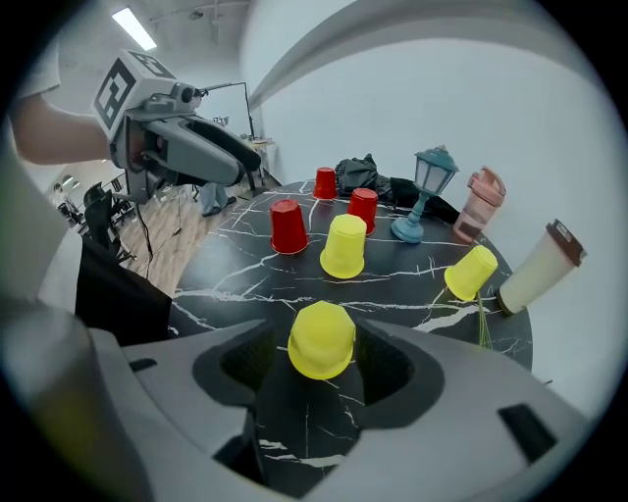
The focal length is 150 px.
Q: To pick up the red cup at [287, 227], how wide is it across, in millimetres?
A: about 56 millimetres
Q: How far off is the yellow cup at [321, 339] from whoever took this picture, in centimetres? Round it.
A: about 10 centimetres
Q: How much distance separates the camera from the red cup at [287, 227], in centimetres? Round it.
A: about 23 centimetres
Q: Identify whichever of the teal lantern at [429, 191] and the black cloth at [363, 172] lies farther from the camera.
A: the black cloth
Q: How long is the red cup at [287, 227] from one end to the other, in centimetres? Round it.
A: about 10 centimetres
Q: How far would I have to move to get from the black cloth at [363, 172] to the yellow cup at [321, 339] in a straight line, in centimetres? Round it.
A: about 45 centimetres
